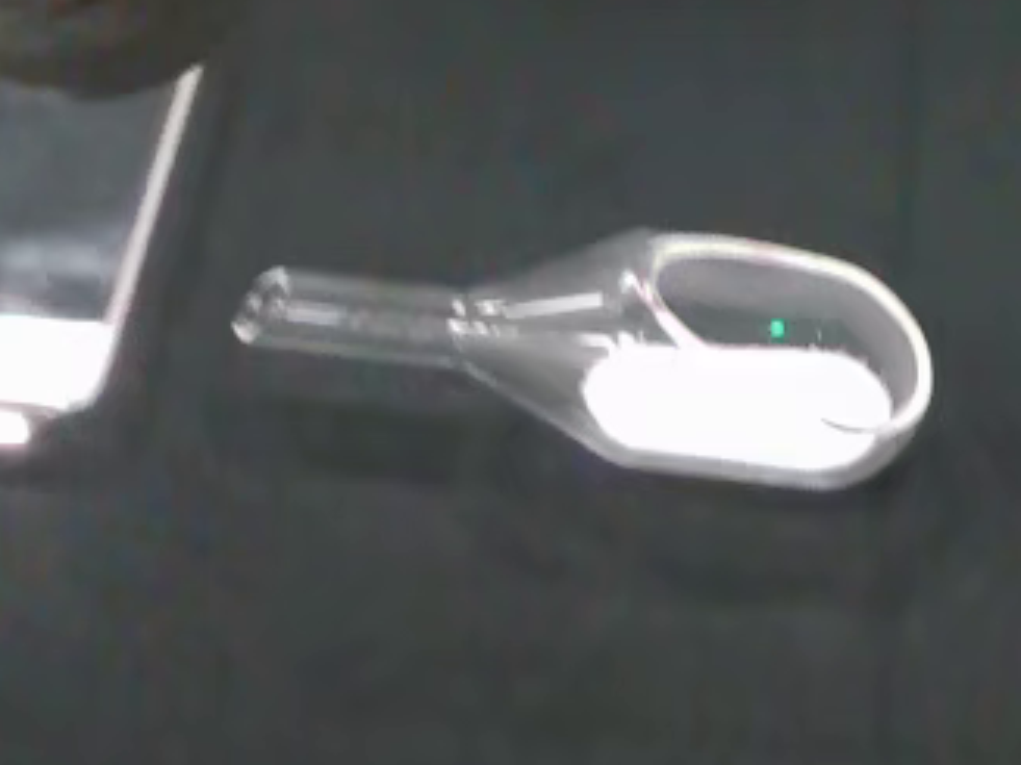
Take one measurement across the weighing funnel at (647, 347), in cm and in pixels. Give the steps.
Actual size ≈ 11.3 cm
Endpoints: (246, 290), (932, 388)
Apparent size = sqrt((932 - 246)^2 + (388 - 290)^2) = 693 px
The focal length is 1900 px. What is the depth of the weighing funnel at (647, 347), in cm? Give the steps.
Distance = focal length * actual size / apparent size = 1900 * 11.3 / 693 = 31.0 cm
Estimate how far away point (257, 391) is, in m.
0.304
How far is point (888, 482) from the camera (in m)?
0.301
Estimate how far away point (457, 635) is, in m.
0.283
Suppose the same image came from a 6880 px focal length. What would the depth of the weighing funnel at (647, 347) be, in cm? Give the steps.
Distance = focal length * actual size / apparent size = 6880 * 11.3 / 693 = 112.2 cm
